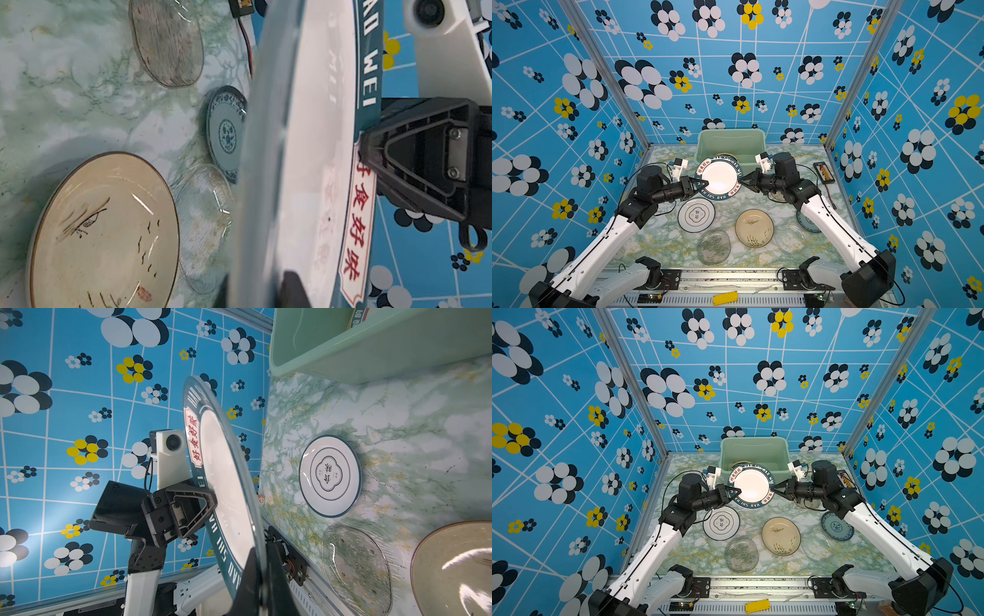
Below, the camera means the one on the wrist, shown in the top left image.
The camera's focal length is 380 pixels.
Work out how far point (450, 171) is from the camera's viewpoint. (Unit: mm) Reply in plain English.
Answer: Looking through the camera, point (450, 171) is about 221 mm away.
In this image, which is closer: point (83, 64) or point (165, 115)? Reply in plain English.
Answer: Between point (165, 115) and point (83, 64), the nearer to the camera turns out to be point (83, 64).
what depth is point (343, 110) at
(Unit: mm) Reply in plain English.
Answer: The range from the camera to point (343, 110) is 166 mm.
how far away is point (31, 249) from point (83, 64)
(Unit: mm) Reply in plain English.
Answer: The actual distance between point (83, 64) and point (31, 249) is close to 180 mm.
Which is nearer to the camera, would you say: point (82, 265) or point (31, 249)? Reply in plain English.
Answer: For point (82, 265) versus point (31, 249), closer to the camera is point (31, 249).
